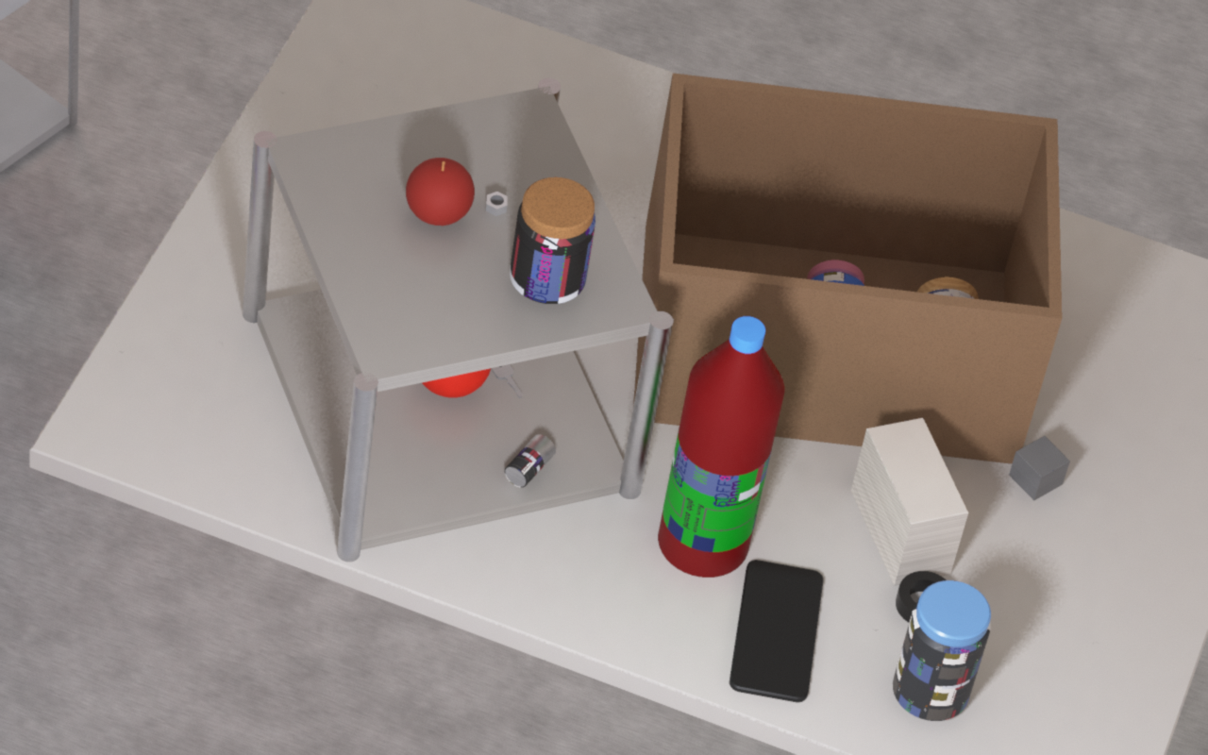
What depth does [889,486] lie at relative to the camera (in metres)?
3.760

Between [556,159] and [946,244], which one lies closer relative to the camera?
[556,159]

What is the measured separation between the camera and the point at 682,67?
5287 mm

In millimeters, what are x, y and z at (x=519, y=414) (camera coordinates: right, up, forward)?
(-82, -36, 3857)

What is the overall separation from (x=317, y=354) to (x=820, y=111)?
0.545 m

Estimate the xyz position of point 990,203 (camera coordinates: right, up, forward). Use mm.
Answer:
(386, 174, 3991)

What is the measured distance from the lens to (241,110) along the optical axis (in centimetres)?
514.8

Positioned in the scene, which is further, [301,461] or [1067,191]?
[1067,191]

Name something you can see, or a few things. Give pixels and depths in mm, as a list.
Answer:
- phone (776,630): 3737 mm
- box (909,499): 3740 mm

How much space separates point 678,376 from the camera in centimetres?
383.7

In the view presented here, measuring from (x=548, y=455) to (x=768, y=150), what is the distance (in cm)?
39.6

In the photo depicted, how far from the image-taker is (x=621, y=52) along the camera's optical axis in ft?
17.363

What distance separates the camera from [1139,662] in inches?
148.46

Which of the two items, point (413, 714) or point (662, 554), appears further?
point (413, 714)

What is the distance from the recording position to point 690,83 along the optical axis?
3886 mm

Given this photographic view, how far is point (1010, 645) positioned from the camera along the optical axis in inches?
148.27

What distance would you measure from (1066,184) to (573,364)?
148.6 cm

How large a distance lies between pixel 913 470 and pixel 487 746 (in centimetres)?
95.8
